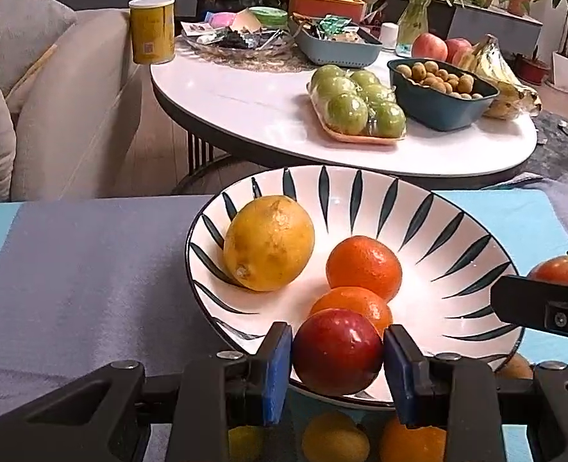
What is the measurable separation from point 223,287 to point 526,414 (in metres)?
0.18

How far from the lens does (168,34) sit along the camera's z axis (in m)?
0.84

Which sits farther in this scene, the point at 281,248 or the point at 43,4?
the point at 43,4

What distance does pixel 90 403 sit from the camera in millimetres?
87

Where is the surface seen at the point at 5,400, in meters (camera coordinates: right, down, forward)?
(-0.131, 0.078, 0.187)

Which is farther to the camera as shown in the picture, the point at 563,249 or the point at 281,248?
the point at 563,249

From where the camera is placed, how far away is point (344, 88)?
68.6cm

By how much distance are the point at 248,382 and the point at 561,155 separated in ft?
3.75

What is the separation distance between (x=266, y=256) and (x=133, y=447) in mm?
155

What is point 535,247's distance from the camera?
0.34m

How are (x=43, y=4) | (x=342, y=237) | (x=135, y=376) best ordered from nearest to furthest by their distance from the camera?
(x=135, y=376), (x=342, y=237), (x=43, y=4)

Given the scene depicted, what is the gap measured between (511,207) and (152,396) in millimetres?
364

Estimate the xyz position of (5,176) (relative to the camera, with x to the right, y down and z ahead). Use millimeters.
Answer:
(-347, -65, 522)

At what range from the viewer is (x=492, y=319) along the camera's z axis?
23.9cm

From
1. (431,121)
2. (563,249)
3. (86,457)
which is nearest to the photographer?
(86,457)

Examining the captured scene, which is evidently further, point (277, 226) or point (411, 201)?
point (411, 201)

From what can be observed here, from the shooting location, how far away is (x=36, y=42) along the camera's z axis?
555 millimetres

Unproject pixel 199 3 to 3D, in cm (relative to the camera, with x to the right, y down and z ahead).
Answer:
(-42.7, -108.8, 211.6)

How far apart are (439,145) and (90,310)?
616mm

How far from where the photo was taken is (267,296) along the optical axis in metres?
0.26

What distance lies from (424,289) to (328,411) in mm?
115

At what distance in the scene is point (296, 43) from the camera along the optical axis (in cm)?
95.9

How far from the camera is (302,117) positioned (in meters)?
0.73
